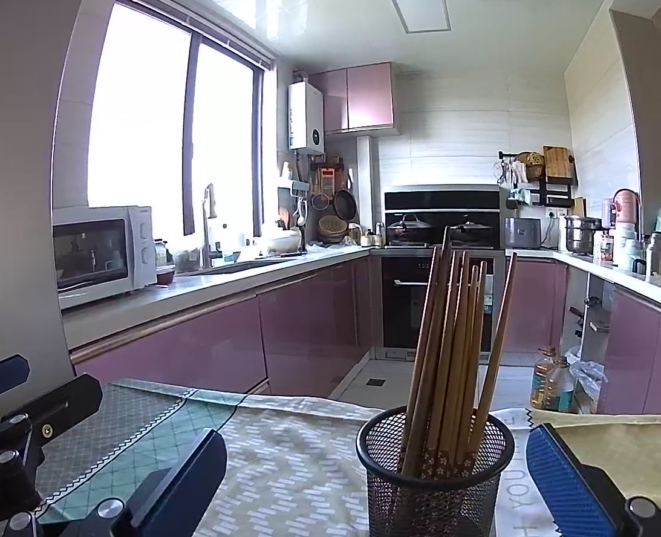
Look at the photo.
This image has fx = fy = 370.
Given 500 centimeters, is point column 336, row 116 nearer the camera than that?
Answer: yep
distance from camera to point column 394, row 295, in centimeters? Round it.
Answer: around 247 centimeters
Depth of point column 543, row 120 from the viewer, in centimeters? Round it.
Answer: around 245 centimeters
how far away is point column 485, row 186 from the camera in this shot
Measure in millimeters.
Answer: around 2567 millimeters
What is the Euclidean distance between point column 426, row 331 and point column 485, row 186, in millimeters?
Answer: around 2653 millimeters
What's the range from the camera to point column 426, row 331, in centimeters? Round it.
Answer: around 24 centimeters
